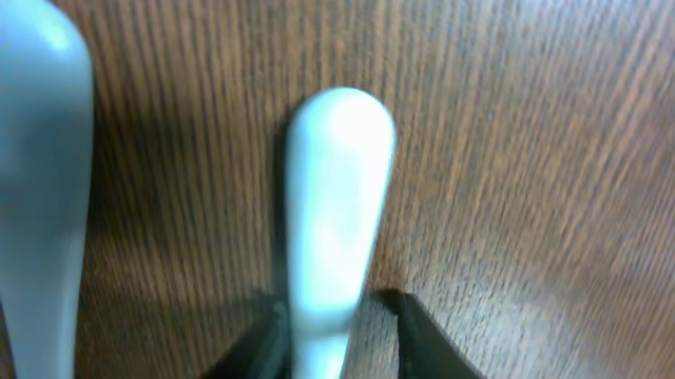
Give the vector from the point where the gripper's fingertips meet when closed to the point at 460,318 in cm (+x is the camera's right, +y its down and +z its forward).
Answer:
(3.8, 0.5, 0.8)

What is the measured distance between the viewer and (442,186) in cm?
8.4

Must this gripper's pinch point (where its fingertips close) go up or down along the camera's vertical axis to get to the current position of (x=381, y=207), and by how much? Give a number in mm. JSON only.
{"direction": "up", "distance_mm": 30}

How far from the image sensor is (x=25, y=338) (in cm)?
8.2

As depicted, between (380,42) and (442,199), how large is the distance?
0.133 ft

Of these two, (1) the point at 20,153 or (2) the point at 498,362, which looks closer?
(1) the point at 20,153

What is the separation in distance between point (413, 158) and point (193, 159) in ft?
0.166

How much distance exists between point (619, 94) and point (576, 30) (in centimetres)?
2.0

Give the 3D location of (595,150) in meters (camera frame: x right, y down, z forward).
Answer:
(0.064, -0.009, 0.083)

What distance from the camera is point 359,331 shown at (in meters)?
0.102

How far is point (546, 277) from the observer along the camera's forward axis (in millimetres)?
98

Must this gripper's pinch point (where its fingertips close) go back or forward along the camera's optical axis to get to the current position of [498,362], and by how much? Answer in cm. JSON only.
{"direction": "forward", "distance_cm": 1.7}

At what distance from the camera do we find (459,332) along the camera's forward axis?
0.345 ft

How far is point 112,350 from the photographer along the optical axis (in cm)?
9.8

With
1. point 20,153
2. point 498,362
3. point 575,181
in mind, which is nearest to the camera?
point 20,153

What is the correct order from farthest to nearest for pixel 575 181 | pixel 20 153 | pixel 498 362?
1. pixel 498 362
2. pixel 575 181
3. pixel 20 153

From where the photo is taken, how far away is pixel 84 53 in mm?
63

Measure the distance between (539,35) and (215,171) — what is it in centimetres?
7.6

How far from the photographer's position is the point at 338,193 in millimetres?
75

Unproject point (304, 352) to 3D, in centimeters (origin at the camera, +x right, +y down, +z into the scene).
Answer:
(-0.8, 4.4, 9.2)

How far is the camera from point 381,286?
0.096 metres

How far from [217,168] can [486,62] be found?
0.209 ft

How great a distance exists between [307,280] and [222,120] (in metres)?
0.043

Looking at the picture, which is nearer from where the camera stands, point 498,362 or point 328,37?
point 328,37

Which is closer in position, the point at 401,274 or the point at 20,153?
the point at 20,153

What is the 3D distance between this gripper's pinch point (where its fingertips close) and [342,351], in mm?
14

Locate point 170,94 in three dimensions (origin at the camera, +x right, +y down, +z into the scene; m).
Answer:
(-0.034, -0.020, 0.071)
